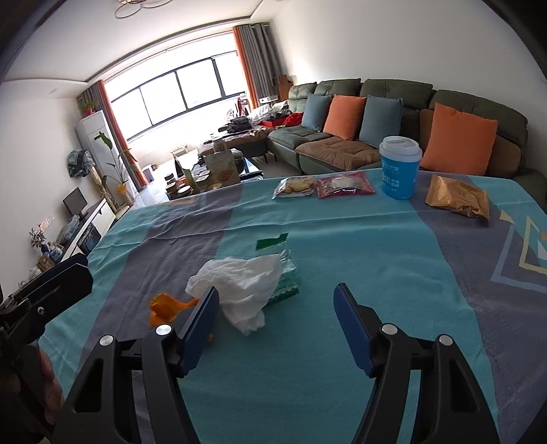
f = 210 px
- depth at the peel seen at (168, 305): 17 centimetres
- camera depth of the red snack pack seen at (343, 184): 29 centimetres
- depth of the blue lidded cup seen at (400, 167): 22 centimetres
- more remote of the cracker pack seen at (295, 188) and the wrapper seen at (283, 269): the cracker pack
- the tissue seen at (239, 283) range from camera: 16 centimetres
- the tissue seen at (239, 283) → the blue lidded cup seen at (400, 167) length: 23 centimetres
